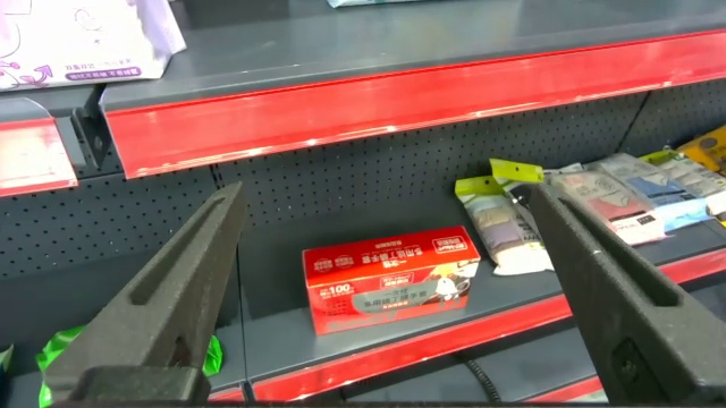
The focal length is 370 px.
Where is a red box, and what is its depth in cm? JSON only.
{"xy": [394, 278], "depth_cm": 49.3}
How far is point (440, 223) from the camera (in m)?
0.72
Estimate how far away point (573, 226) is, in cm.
10.4
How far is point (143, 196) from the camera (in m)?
0.63
